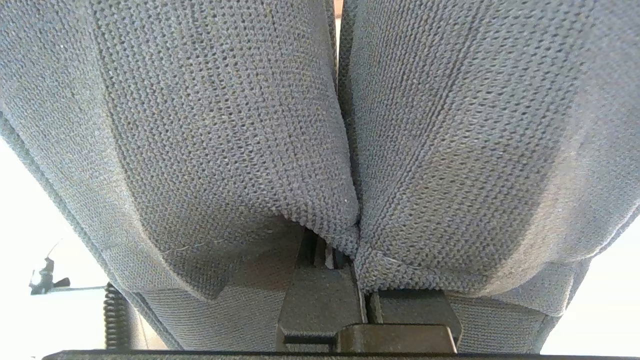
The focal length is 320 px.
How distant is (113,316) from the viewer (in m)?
0.38

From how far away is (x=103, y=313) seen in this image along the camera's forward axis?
1.269 ft

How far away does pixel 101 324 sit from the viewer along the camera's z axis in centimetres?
38.2
